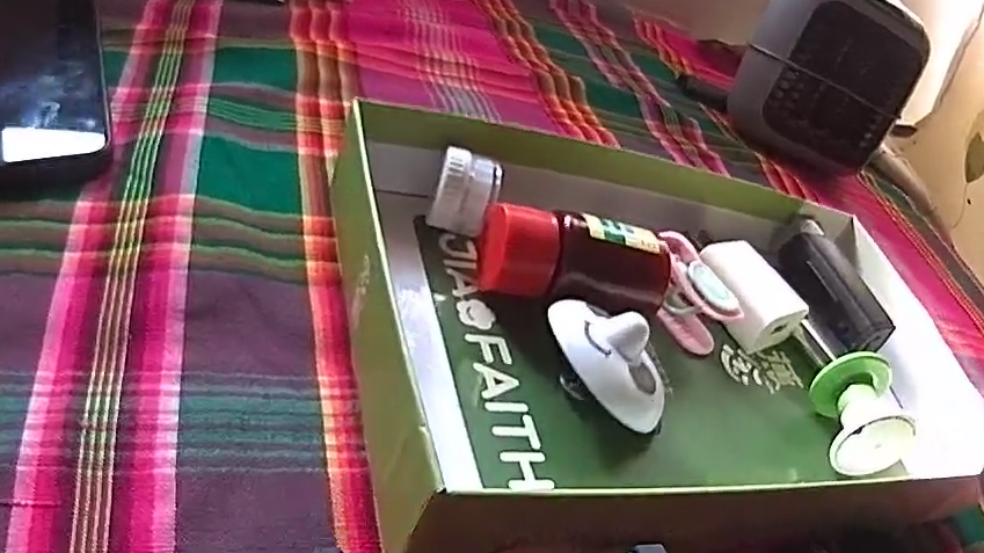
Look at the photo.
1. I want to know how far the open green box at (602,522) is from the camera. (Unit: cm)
Estimated at 14.8 cm.
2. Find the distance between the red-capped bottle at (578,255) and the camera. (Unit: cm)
20.8 cm, roughly.
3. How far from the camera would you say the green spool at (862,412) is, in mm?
About 216 mm from the camera.
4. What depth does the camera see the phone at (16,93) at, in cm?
Around 20.3 cm.
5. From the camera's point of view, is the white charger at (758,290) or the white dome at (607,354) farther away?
I think the white charger.
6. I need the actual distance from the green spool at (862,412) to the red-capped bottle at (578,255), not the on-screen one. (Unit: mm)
110 mm
